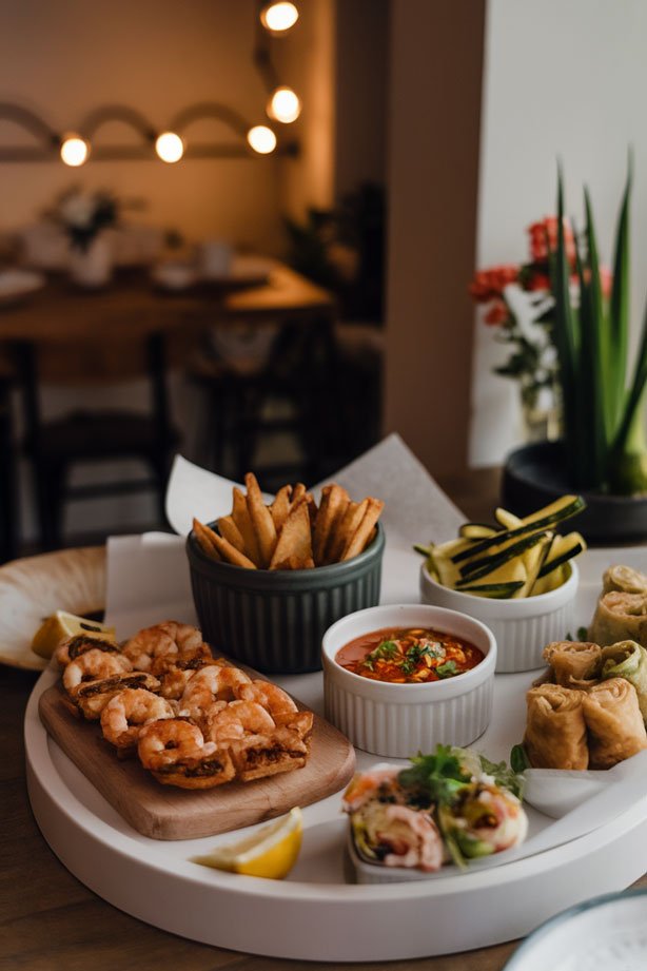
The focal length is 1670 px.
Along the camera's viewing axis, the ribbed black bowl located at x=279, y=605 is 88.3cm out.
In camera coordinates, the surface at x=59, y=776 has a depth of 80.9cm.
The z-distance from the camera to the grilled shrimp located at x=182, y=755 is 76.3cm.
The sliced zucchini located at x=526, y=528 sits 92.2cm from the camera.
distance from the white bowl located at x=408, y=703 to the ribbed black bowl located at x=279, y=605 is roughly 10.6cm
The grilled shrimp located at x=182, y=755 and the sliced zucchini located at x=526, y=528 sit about 25.7cm from each other.
